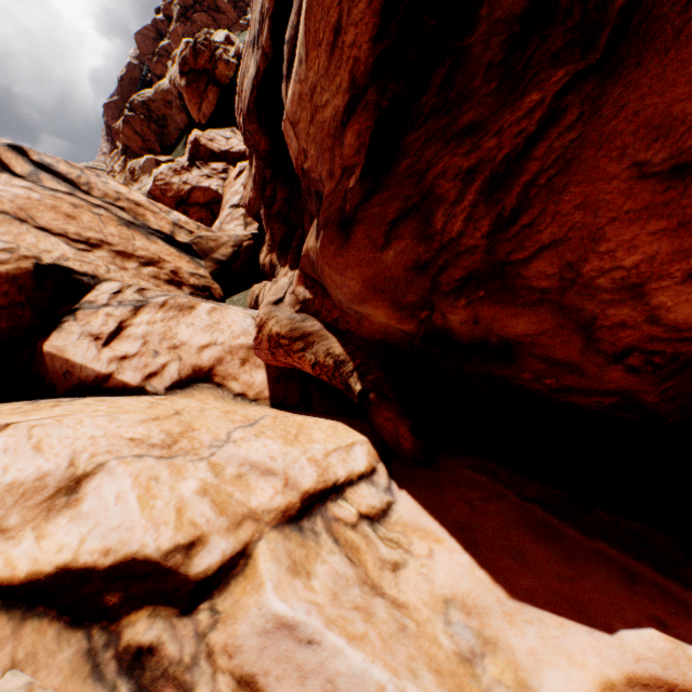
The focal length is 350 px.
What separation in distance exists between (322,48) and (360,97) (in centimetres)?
96

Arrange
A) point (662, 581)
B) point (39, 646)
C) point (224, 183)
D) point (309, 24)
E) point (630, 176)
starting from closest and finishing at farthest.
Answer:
point (630, 176) → point (662, 581) → point (39, 646) → point (309, 24) → point (224, 183)

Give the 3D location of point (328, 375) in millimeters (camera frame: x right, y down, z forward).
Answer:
(-448, 747, 8688)

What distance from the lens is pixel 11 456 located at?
6691 millimetres

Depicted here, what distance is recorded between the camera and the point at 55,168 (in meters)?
17.2

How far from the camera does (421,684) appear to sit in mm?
4203

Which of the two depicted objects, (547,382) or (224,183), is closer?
(547,382)

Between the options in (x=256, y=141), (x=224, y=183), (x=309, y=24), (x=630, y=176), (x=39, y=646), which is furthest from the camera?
(x=224, y=183)

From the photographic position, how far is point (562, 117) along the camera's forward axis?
14.4 feet

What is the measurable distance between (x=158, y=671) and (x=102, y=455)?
387cm

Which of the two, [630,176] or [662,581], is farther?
[662,581]

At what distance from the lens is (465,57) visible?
5.23 meters

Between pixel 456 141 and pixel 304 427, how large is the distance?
6.56 meters

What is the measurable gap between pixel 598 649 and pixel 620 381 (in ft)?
10.9

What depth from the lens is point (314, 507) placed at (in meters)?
6.48

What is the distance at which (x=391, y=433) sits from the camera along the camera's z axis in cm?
717

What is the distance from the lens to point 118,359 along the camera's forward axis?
11.5 metres

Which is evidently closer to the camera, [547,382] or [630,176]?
[630,176]

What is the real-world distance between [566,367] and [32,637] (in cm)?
870

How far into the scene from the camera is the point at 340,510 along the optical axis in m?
6.52

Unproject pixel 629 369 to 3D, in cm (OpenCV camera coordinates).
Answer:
(396, 32, 483)

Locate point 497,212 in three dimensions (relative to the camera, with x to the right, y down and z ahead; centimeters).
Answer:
(218, -192, 497)

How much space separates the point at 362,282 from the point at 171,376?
25.3 ft
